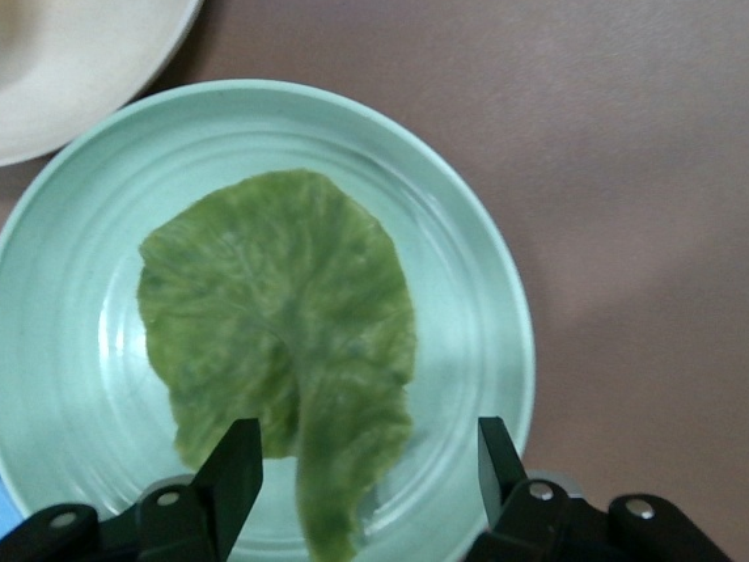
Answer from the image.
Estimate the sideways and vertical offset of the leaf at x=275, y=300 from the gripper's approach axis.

Left by 33 millimeters / up by 41 millimeters

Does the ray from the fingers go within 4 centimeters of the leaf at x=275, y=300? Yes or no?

No

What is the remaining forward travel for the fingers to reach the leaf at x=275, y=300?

15 millimeters

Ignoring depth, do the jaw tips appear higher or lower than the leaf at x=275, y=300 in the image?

Lower

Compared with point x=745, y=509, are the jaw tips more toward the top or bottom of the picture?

Top

